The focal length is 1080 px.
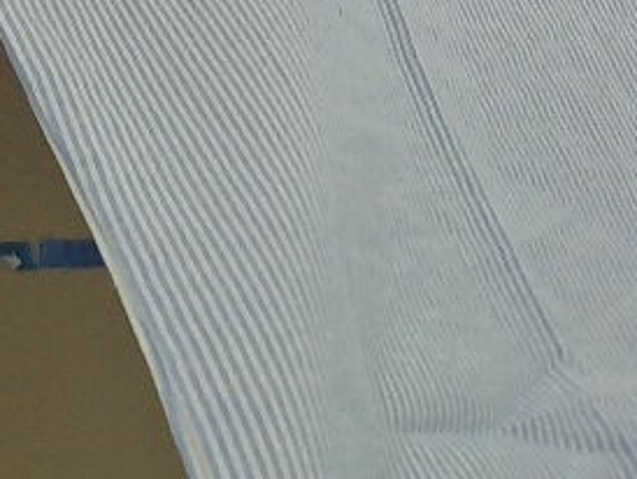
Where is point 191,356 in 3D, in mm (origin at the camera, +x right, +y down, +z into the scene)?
(-24, 22, 202)

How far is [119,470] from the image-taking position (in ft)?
1.286

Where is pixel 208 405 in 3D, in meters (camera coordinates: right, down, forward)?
(-0.020, 0.031, 0.198)

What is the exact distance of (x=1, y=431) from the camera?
1.229ft

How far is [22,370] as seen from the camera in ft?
1.228

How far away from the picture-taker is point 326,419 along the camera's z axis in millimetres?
234

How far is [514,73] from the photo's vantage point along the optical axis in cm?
36.0

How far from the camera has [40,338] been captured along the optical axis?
0.375 metres

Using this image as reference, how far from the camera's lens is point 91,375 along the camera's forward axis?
0.383m

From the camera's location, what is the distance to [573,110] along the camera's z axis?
0.366 metres

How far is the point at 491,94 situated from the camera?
1.159 ft

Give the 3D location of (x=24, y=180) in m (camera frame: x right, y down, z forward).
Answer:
(-0.101, -0.020, 0.365)
